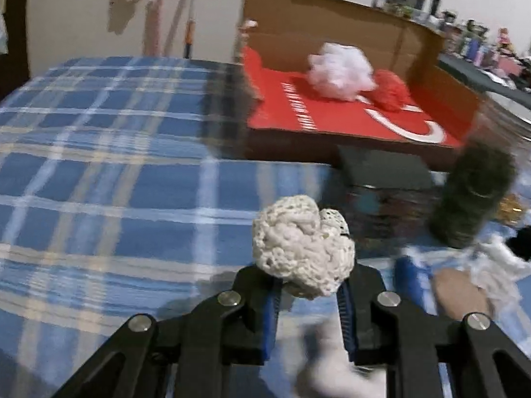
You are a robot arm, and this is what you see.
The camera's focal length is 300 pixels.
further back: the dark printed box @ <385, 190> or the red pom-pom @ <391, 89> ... The red pom-pom.
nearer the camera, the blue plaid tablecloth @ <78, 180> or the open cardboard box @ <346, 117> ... The blue plaid tablecloth.
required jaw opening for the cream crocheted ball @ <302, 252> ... 3.4 cm.
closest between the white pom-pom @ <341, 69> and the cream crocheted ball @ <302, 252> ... The cream crocheted ball.
